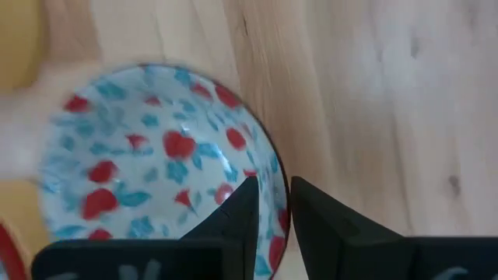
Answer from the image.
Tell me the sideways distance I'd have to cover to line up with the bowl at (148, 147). Left 7.3 cm
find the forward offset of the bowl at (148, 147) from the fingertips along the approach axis 4.9 cm
